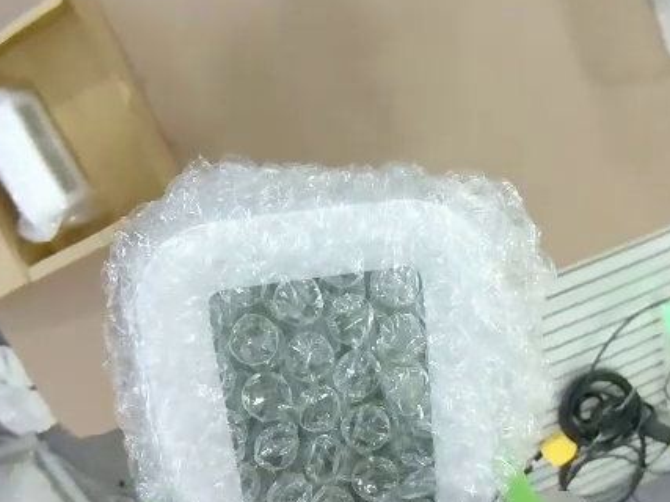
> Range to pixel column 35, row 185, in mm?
517 mm
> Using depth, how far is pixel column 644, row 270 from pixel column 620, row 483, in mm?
449 mm
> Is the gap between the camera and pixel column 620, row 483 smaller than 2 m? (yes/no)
yes
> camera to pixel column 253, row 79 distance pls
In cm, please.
57.9 cm
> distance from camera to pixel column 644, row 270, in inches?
32.6 in
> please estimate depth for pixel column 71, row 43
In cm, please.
54.7 cm
